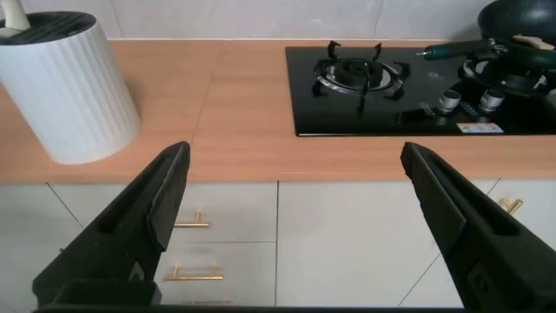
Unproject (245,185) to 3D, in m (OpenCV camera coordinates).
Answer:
(-0.052, 0.048, 0.484)

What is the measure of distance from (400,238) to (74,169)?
2.181 feet

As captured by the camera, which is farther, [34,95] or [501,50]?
[501,50]

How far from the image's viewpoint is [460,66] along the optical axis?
0.75 meters

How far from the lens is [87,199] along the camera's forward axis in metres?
0.50

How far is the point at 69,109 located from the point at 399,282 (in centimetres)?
94.0

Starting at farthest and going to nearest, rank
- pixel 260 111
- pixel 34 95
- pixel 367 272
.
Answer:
pixel 367 272 → pixel 260 111 → pixel 34 95

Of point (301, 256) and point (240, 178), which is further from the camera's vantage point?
point (301, 256)

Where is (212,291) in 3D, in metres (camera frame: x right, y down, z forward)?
(-0.187, 0.395, 0.834)

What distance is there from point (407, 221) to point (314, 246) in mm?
210

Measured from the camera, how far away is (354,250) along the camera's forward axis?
2.247 ft

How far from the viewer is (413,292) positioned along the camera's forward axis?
3.117ft

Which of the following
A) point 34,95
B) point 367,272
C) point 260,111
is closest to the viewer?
point 34,95

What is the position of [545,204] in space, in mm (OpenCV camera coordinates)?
(541, 95, 566)

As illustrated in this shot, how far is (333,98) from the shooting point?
62.1 centimetres

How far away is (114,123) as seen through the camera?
0.48 meters

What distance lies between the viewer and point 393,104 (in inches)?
24.02

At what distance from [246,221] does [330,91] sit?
13.35 inches

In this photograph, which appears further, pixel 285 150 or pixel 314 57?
pixel 314 57

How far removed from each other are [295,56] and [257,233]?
19.14 inches

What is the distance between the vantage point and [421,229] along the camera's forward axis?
0.62m

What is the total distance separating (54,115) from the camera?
15.93 inches

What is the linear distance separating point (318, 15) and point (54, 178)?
777 mm
